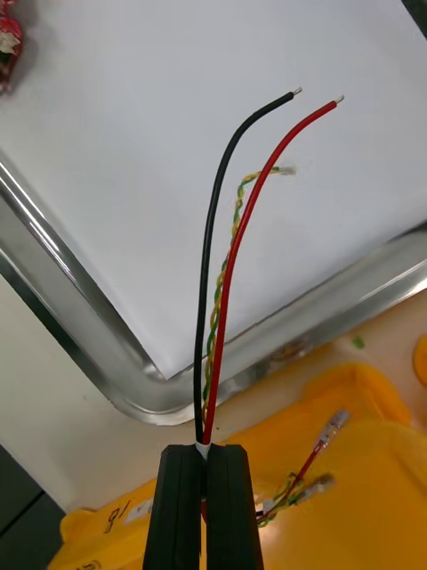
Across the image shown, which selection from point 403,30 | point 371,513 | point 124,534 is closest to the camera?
point 403,30

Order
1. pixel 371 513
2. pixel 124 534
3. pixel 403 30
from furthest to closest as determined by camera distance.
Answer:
pixel 371 513, pixel 124 534, pixel 403 30

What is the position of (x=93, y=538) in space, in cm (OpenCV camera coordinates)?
(-7.5, 16.9, 23.2)

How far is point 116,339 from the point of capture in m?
0.224

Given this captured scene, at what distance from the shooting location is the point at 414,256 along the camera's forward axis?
16.3 cm

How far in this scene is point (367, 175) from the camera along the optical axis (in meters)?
0.177

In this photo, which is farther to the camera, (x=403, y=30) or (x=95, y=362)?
(x=95, y=362)

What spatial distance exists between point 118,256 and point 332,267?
126 mm

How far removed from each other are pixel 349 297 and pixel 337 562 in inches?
8.40

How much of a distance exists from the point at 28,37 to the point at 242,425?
26.5 centimetres

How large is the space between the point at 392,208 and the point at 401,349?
8.2 centimetres

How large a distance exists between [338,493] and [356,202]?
19.4 centimetres

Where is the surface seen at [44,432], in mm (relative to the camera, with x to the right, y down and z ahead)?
(-129, 118, 278)

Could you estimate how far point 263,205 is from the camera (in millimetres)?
191

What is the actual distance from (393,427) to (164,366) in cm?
13.6

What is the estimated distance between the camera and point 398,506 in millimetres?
231

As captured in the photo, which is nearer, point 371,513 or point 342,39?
point 342,39

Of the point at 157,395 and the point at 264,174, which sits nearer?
the point at 264,174

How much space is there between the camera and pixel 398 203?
0.177 meters

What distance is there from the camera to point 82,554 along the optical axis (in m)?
0.220

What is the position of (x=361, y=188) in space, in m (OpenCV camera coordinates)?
(0.080, -0.049, 0.179)

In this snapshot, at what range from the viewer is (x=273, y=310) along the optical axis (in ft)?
0.674

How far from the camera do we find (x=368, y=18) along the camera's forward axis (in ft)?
0.519
